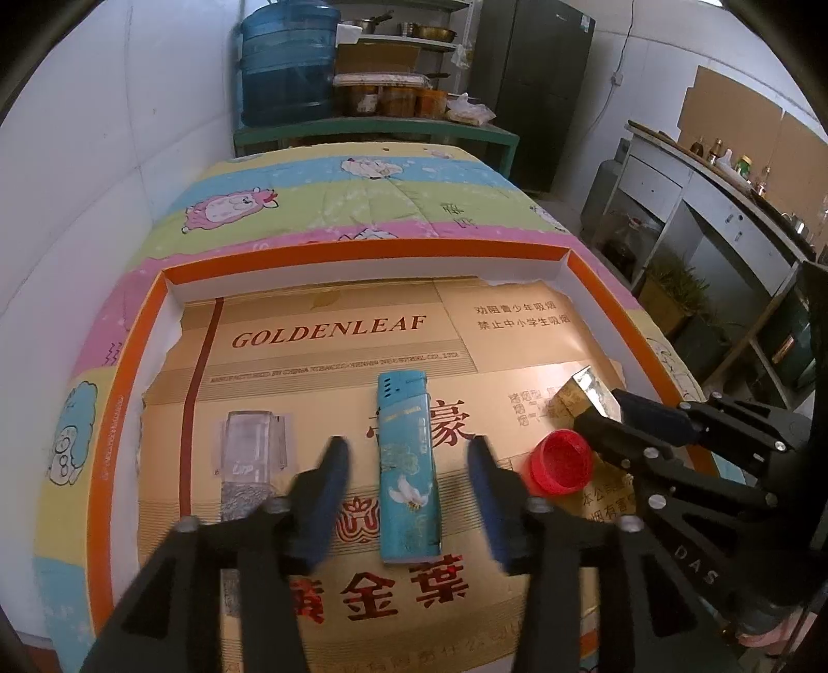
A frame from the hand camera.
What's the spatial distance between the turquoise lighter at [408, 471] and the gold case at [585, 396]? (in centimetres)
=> 9.7 cm
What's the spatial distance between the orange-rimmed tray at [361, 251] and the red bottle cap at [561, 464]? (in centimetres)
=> 16.4 cm
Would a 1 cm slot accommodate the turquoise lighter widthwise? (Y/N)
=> N
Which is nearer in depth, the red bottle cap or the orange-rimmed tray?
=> the red bottle cap
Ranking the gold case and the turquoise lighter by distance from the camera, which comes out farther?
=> the gold case
